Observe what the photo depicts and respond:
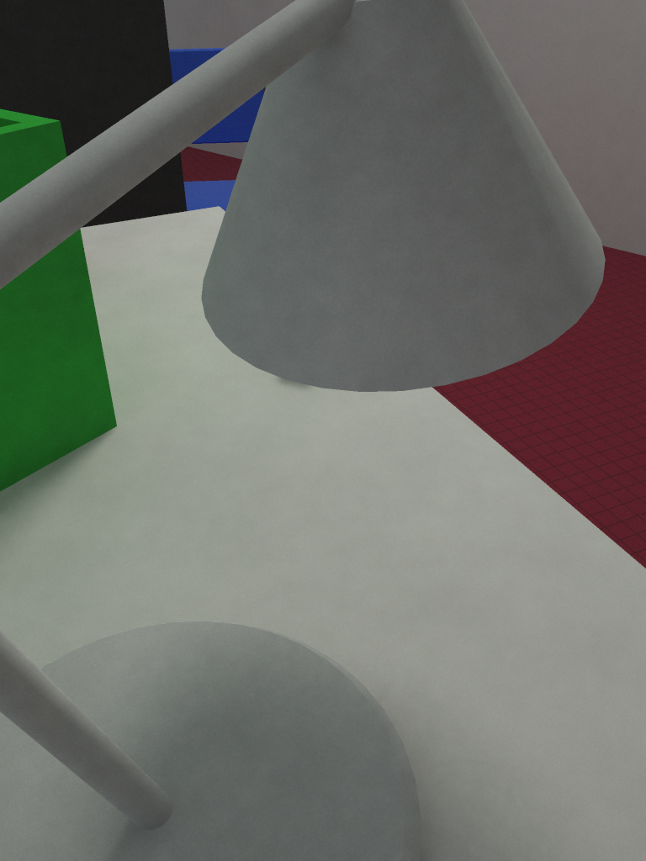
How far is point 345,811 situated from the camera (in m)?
0.250

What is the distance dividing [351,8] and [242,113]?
245.8cm

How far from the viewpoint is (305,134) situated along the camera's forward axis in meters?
0.223

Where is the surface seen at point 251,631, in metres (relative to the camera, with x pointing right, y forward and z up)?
(-0.027, 0.312, -0.078)

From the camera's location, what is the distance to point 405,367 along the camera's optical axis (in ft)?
0.759

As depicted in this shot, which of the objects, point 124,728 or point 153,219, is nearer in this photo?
point 124,728

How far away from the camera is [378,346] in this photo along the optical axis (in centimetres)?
23.1

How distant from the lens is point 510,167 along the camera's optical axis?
228 millimetres

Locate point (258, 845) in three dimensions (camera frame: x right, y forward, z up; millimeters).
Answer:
(-19, 241, -123)

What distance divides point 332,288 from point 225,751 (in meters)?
0.155

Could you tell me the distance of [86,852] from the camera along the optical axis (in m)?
0.240

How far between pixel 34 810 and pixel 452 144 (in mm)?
234

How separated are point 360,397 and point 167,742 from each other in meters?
0.266

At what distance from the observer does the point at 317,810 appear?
0.250 metres

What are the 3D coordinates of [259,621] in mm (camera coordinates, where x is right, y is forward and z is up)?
(-27, 341, -80)

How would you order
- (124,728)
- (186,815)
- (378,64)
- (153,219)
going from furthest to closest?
(153,219)
(124,728)
(186,815)
(378,64)

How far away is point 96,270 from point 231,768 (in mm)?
506

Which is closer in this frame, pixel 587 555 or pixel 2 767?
pixel 2 767

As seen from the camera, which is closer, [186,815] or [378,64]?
[378,64]

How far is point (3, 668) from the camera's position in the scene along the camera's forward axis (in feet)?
0.559

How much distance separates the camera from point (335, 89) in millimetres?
215

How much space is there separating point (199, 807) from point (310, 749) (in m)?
0.040

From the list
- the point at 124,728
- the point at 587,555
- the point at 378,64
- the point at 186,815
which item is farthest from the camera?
the point at 587,555
